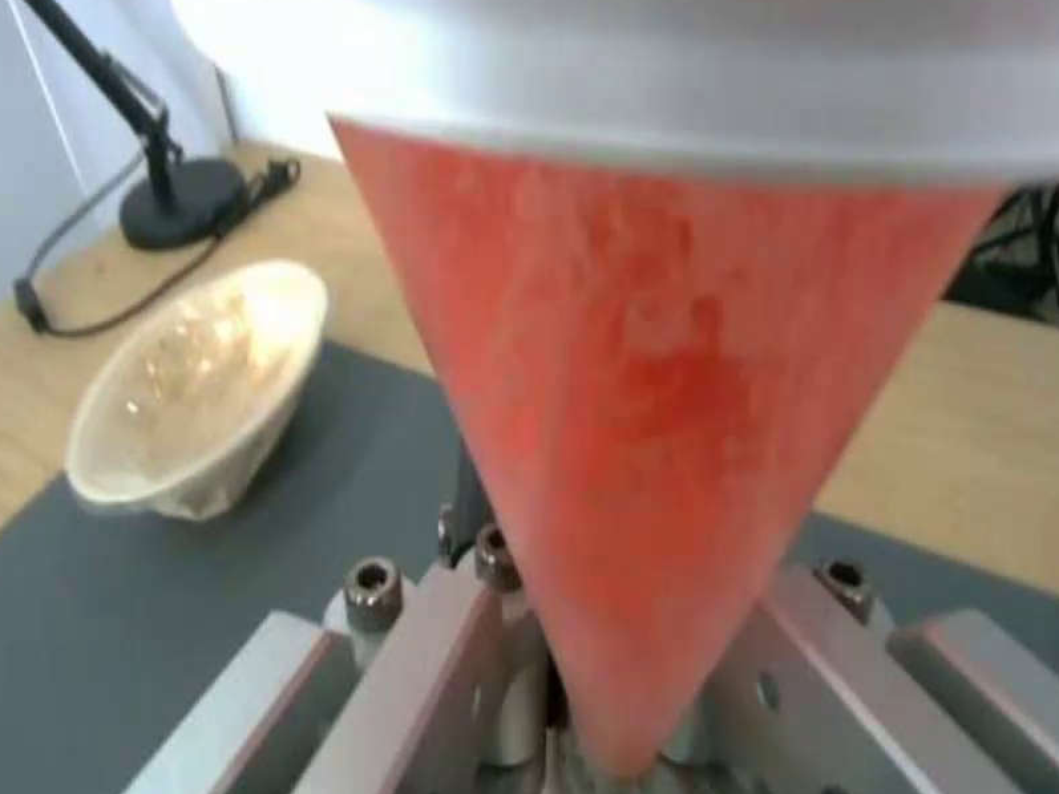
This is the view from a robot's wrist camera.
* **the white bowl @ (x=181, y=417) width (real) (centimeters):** 13.1
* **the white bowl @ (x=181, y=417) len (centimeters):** 21.0
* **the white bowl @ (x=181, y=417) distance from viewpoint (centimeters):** 49.3
